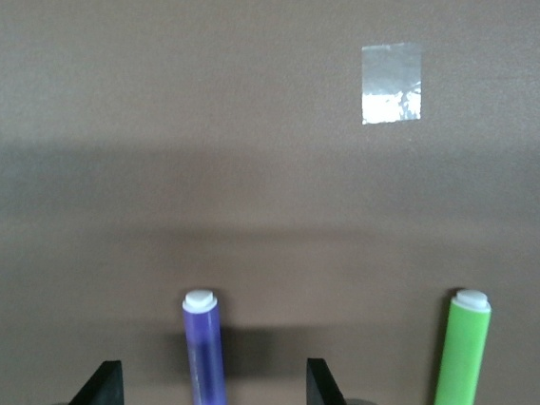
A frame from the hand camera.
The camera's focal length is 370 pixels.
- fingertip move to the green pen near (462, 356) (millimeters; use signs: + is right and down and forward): (+113, -5, +4)
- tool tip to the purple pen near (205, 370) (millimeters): 7
